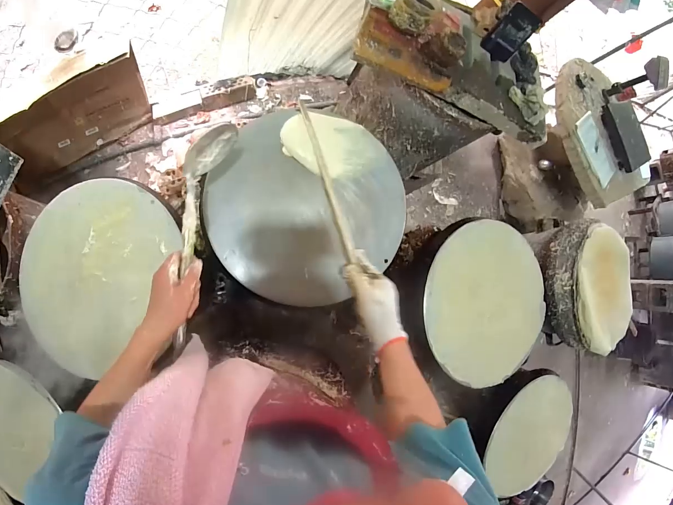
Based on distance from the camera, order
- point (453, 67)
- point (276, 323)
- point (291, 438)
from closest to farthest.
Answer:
point (291, 438) < point (453, 67) < point (276, 323)

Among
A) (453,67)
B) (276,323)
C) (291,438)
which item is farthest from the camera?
(276,323)

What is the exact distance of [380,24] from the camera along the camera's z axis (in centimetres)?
57.9

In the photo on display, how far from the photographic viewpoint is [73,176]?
3.730ft

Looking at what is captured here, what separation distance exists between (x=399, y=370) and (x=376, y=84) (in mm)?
633

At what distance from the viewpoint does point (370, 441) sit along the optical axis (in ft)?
1.035

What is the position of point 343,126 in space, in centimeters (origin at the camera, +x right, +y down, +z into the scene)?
(1.6, -25.1, 65.2)

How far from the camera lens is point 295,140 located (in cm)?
62.3

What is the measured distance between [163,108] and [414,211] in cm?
119.1

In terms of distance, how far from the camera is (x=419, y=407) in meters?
0.455

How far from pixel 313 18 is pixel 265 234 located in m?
0.725

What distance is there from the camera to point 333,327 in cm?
140.1

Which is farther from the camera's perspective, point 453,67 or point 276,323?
point 276,323

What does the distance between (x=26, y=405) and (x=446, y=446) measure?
78.3 cm

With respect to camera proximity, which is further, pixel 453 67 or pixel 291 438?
pixel 453 67

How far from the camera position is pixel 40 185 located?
1.062 m

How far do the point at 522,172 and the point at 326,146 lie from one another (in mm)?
1301

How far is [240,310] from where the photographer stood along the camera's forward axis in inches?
50.48

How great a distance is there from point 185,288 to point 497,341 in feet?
2.199

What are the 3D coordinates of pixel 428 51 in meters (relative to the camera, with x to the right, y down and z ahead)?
(0.185, -0.403, 0.581)

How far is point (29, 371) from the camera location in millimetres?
445

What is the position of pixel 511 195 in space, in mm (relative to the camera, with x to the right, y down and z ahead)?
(874, -302, 1550)
